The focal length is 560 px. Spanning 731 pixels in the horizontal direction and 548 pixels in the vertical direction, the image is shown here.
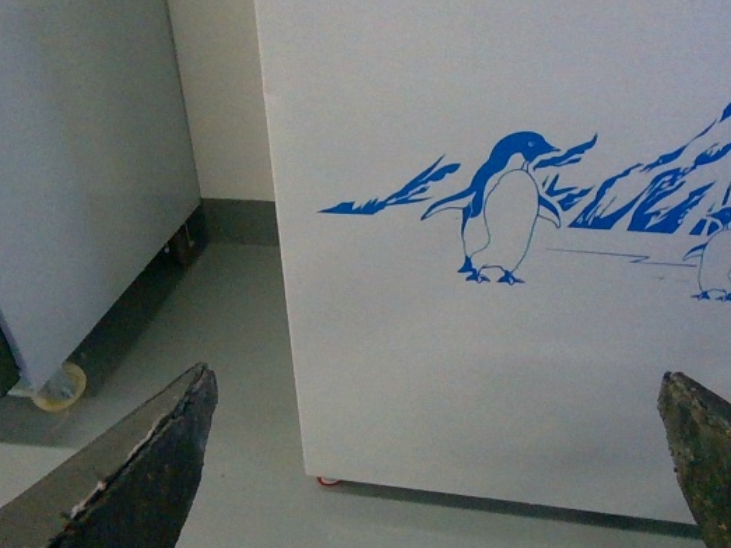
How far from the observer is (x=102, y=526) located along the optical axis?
69 mm

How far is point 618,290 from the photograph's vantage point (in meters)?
0.424

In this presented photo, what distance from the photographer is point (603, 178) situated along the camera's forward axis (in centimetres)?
38.2

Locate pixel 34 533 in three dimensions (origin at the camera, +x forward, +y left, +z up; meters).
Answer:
(0.063, 0.037, -0.029)

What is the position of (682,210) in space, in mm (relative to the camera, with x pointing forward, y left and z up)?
(383, -224, 45)

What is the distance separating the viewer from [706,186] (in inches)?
14.64

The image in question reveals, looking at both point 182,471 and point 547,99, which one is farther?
point 547,99

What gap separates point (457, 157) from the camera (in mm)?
394

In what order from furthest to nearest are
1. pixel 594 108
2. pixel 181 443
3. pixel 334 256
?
pixel 334 256 > pixel 594 108 > pixel 181 443

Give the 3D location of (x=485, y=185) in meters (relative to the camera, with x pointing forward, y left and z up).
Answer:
(0.400, -0.087, 0.064)

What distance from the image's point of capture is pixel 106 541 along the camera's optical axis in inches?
2.76

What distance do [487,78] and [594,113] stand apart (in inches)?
2.95

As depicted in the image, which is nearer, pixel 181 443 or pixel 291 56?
pixel 181 443

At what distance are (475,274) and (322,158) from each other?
150 mm

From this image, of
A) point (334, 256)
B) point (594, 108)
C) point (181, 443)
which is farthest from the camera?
point (334, 256)

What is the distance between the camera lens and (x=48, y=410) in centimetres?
78.4

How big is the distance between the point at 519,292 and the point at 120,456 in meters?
0.399

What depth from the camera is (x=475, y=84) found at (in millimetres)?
366

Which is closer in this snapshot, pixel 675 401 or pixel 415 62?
pixel 675 401

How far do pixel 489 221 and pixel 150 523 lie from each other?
36.5cm

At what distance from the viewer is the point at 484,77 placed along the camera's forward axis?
36.3 centimetres

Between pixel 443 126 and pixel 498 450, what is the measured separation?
334mm

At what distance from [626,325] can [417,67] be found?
260mm
